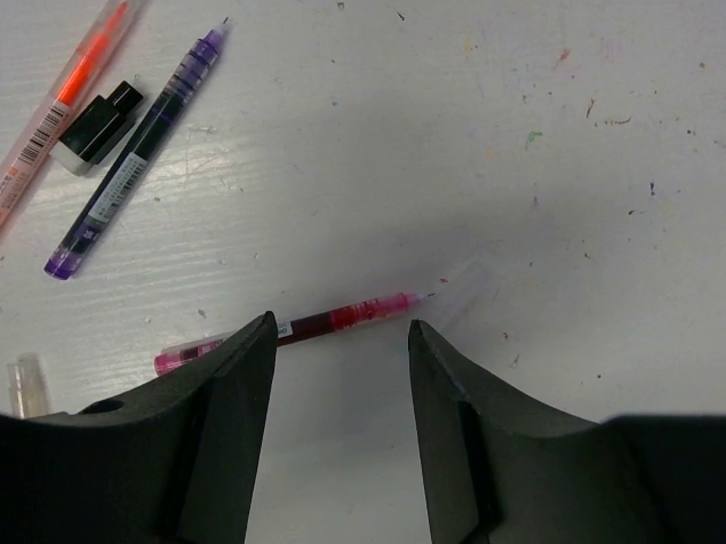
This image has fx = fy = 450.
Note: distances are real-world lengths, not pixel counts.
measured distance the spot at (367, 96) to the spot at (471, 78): 4.8 centimetres
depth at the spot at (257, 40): 18.3 centimetres
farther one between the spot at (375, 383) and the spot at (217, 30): the spot at (375, 383)
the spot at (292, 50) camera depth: 18.6 centimetres
